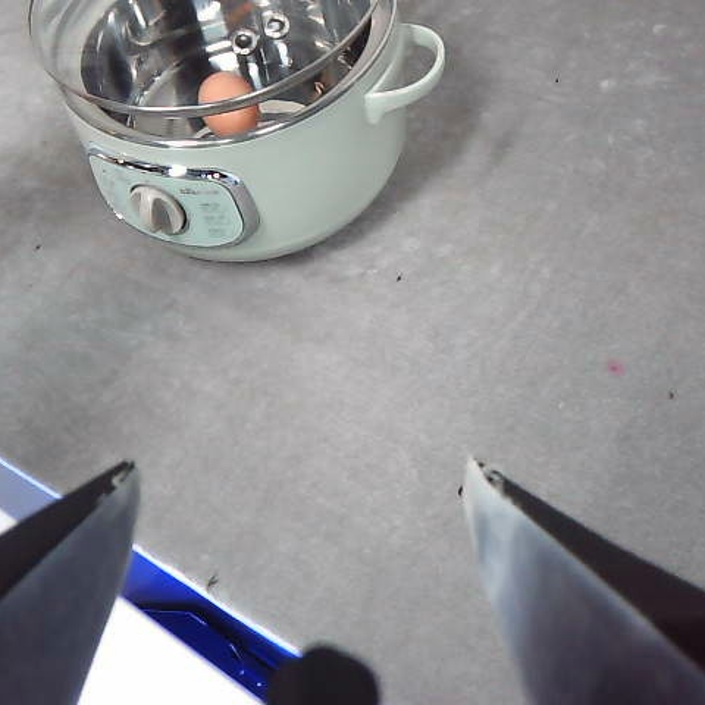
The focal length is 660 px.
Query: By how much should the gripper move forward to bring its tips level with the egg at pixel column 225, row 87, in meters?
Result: 0.411
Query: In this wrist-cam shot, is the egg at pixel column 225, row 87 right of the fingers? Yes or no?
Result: No
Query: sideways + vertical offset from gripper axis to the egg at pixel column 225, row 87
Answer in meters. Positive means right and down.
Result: [-0.064, -0.076]
